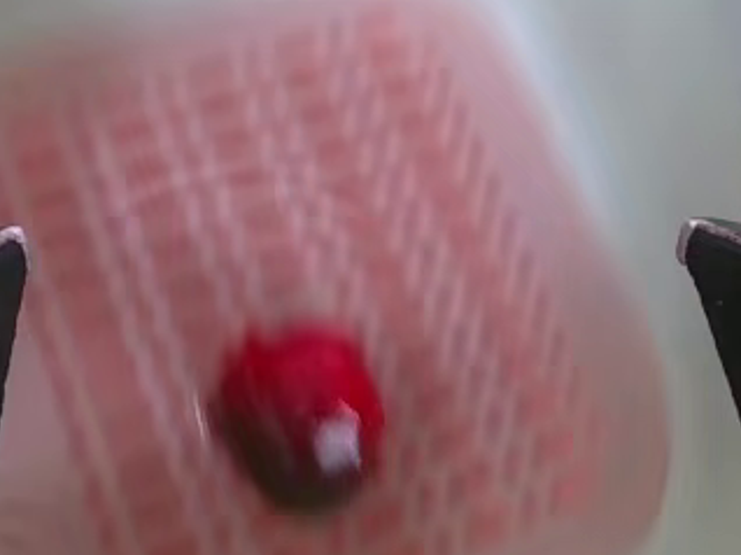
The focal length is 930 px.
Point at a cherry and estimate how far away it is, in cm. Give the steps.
Location: (292, 406)
Endpoints: (246, 336), (360, 483)
Span in the image = sqrt((360 - 246)^2 + (483 - 336)^2) = 186 px
Real span: about 3.4 cm
Depth = focal length * real span / span in the image = 930 * 3.4 / 186 = 17.0 cm
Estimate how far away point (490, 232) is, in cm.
18.2
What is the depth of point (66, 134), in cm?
17.7
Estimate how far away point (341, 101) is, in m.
0.188
